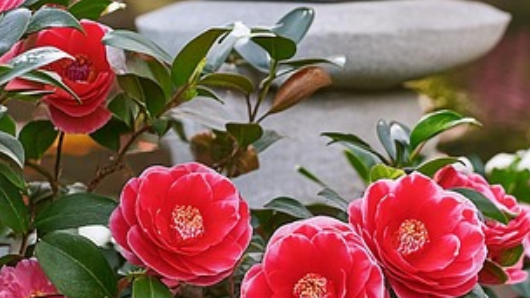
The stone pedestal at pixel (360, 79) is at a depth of 214.3 centimeters.
